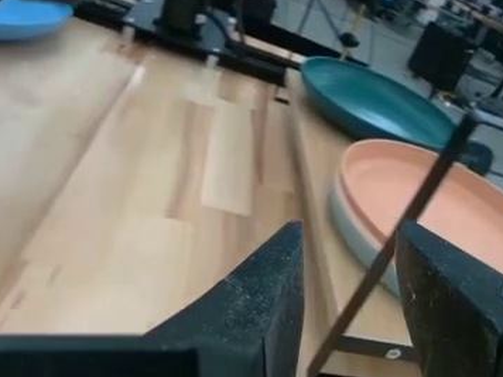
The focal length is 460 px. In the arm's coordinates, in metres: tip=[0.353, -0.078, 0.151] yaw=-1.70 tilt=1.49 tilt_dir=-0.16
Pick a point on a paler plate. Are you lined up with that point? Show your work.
Paler plate: pixel (351, 239)
Spot straight below the gripper: below the image
Offset right in the image ≈ 0.055 m
Offset up in the image ≈ 0.151 m
Image right, in the arm's axes = (cos(yaw), sin(yaw)) = (cos(-1.70), sin(-1.70)) = (-0.129, -0.992)
Image up, in the arm's axes = (-sin(yaw), cos(yaw)) = (0.992, -0.129)
Move = offset right * image right + offset up * image up = 0.055 * (-0.129, -0.992) + 0.151 * (0.992, -0.129) = (0.143, -0.074) m
Target = tip + move = (0.353, -0.078) + (0.143, -0.074) = (0.496, -0.152) m
Length of the move = sqrt(0.143^2 + (-0.074)^2) = 0.161 m
Lined up (within 0.02 m)? 0.161 >= 0.02, so no
